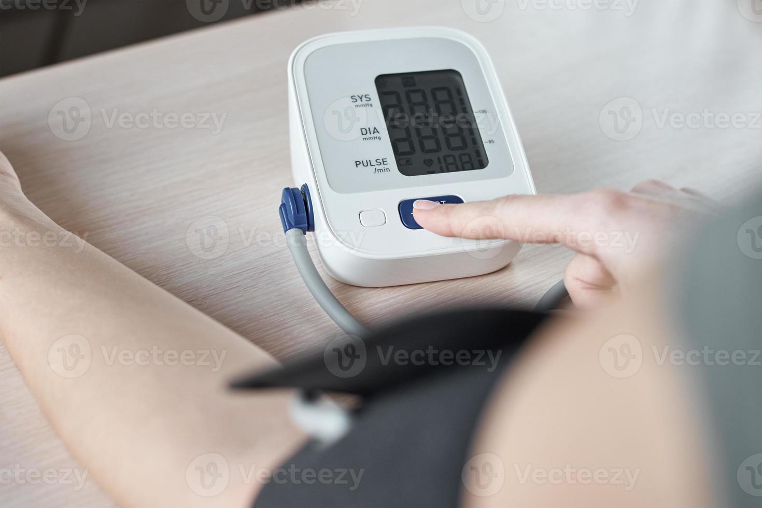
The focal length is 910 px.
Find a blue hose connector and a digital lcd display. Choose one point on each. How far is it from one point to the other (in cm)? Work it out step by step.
Blue hose connector: at (296, 209), depth ≈ 42.2 cm
Digital lcd display: at (431, 123), depth ≈ 44.4 cm
Offset across the image ≈ 7.7 cm
Depth offset = 44.4 − 42.2 = 2.2 cm
Straight-line distance = √(offset across the image² + depth offset²) = √(7.7² + 2.2²) = 8.0 cm
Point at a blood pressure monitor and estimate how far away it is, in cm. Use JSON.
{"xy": [400, 151], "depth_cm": 43.7}
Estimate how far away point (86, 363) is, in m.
0.339
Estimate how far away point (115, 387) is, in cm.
33.3
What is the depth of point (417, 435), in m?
0.282
